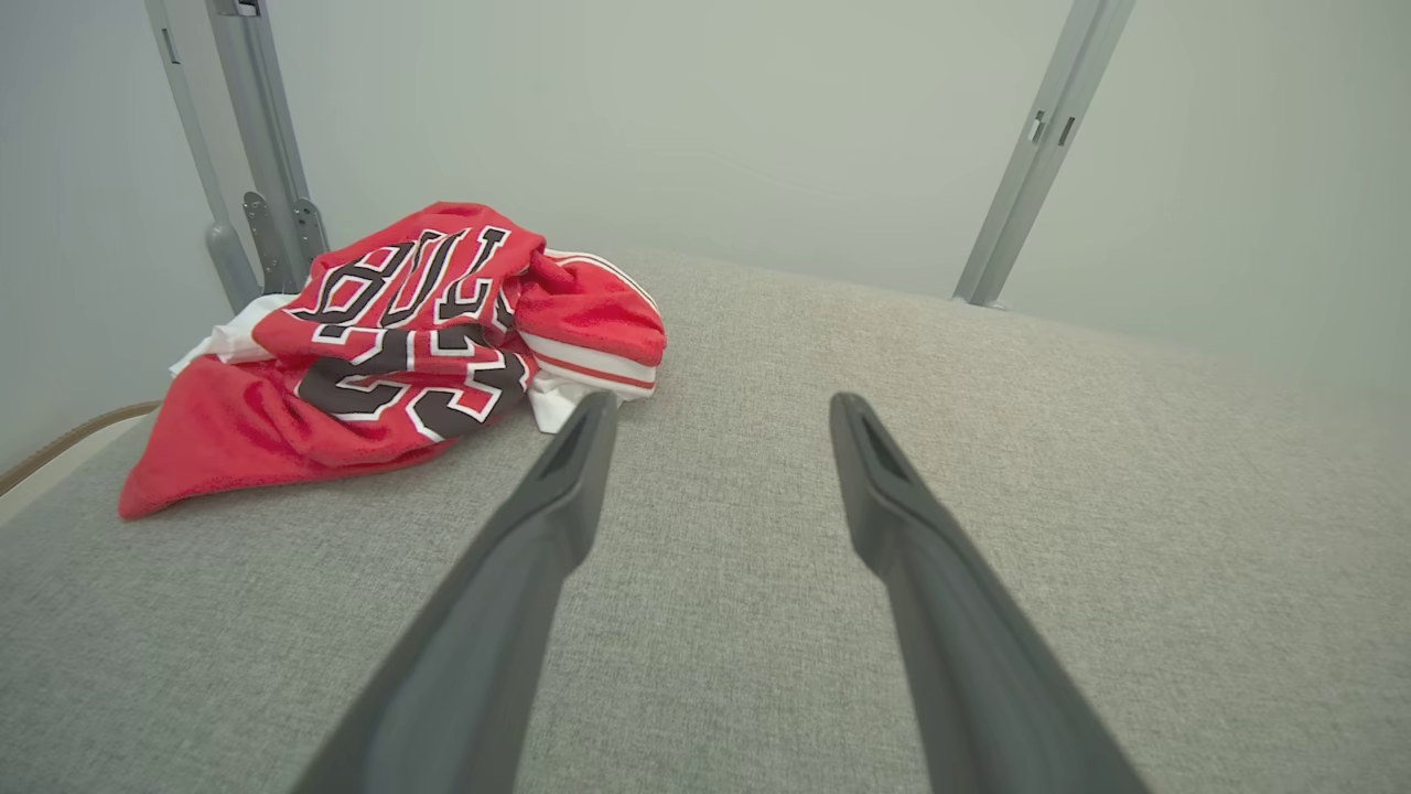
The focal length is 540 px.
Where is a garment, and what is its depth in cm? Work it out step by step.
Pixel: (409, 342)
Opposite edges: (168, 393), (636, 285)
Size in pixels = √((636 - 168)² + (393 - 285)²) = 480 px
True size ≈ 19.5 cm
Depth = focal length · true size / size in pixels = 540 · 19.5 / 480 = 21.9 cm
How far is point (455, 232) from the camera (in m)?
0.252
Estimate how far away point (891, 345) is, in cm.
34.1
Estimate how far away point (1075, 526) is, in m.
0.235
